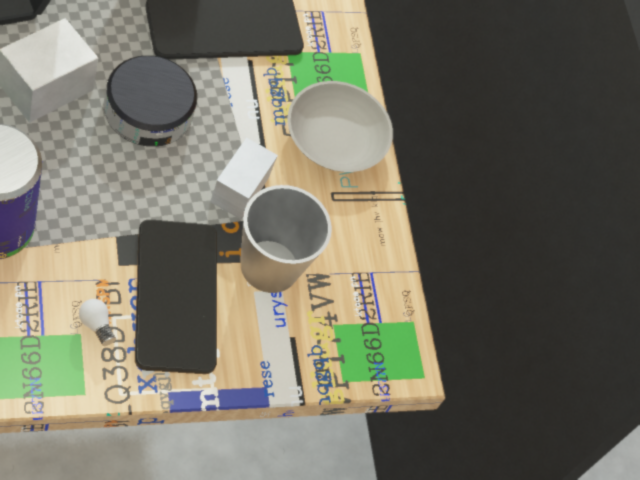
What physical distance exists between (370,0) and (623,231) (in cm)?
85.1

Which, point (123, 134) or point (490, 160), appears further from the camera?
point (490, 160)

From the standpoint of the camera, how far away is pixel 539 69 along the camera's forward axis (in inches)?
60.47

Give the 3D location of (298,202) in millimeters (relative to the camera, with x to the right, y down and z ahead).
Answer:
(-19, -33, 1244)

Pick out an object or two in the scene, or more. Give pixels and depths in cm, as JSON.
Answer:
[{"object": "cup", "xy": [282, 236], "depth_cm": 128.2}, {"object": "can", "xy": [150, 100], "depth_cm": 129.6}]

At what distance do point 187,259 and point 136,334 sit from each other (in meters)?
0.088

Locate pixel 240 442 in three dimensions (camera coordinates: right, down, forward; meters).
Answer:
(-0.119, 0.302, 2.098)

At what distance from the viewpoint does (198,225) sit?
4.181 feet

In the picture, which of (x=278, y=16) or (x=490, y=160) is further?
(x=490, y=160)

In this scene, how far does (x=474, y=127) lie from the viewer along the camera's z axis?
5.640ft

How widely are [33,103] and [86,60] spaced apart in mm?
62

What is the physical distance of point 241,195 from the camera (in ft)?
4.156

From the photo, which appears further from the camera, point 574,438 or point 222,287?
point 574,438

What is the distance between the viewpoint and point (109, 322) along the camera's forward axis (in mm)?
1217

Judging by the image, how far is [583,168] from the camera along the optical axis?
143.9cm

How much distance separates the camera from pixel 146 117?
1.286m

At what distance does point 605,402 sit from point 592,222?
0.181 meters

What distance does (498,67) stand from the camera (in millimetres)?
1645
